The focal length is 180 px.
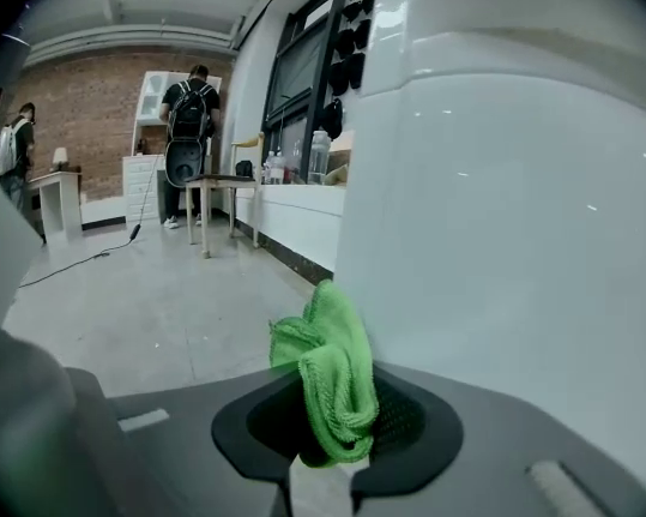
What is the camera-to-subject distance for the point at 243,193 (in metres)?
1.345

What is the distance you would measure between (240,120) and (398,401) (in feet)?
7.388

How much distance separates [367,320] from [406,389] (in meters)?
0.045

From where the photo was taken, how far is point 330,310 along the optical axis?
4.27 inches

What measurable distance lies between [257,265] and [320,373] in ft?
2.790

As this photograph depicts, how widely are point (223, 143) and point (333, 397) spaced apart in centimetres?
259.4

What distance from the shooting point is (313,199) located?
0.680 meters

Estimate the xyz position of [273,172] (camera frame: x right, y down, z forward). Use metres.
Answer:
(-0.307, -0.536, 1.068)

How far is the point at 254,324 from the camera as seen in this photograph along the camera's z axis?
0.476 metres

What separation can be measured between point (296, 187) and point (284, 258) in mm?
345

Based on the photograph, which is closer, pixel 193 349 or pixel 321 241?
pixel 193 349

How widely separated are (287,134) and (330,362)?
1.865m

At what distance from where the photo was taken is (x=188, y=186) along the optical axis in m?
0.928

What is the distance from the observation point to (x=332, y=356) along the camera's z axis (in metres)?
0.090

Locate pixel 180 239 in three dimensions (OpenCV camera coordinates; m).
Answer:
(-1.102, -0.165, 1.222)

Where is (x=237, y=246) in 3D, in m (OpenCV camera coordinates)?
(-0.554, -0.083, 1.135)

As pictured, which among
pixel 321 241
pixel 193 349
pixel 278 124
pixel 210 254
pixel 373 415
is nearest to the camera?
pixel 373 415

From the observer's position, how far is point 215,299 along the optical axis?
22.51 inches

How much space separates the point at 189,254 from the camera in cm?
93.8

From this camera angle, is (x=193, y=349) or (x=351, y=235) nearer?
(x=351, y=235)

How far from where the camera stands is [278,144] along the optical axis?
1.632m

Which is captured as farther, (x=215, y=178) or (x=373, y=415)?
(x=215, y=178)

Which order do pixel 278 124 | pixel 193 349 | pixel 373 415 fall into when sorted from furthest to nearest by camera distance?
pixel 278 124 → pixel 193 349 → pixel 373 415
